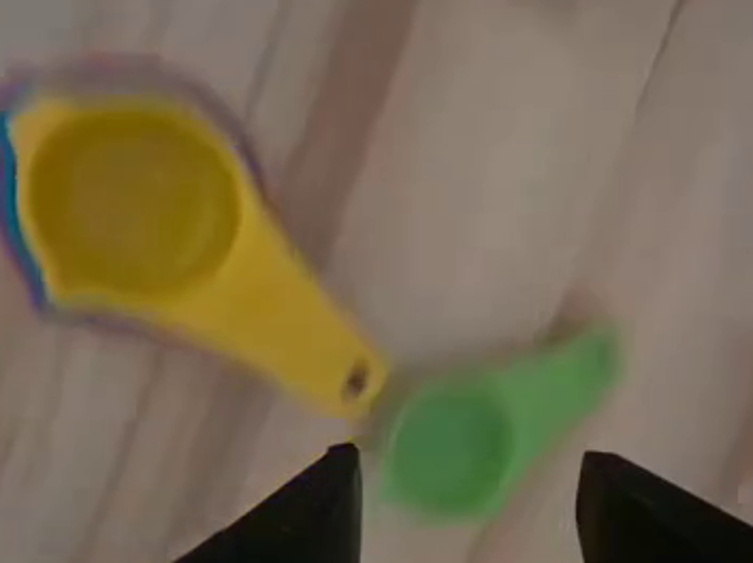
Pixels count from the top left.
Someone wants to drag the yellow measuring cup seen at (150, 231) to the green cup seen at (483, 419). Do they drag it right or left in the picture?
right

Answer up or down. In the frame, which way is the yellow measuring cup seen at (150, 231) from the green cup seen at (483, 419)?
up

